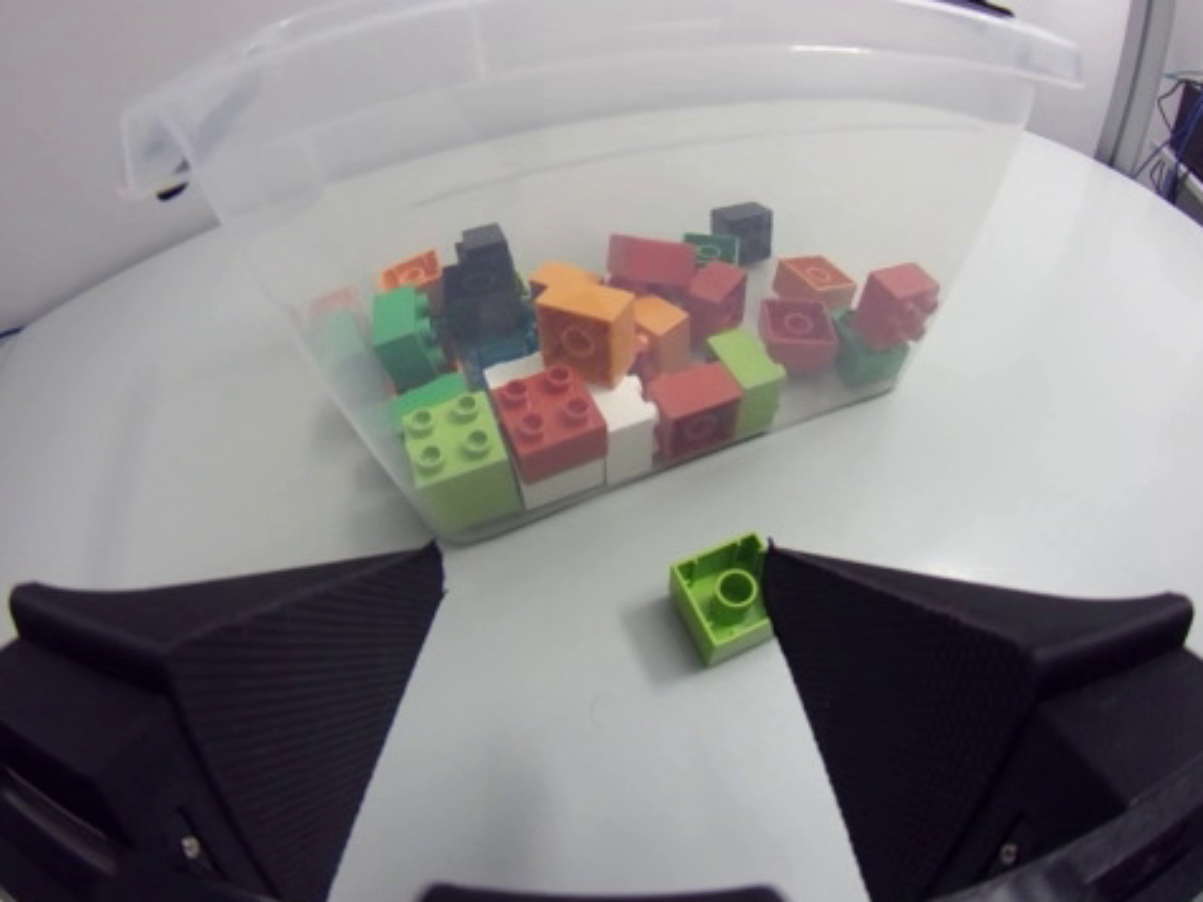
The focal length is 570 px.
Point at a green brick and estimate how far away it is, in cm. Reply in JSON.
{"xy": [463, 481], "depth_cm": 18.0}
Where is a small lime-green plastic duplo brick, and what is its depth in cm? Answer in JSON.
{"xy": [716, 595], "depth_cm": 16.6}
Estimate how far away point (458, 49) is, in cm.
7.6
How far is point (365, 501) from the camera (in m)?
0.226
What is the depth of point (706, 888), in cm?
12.3
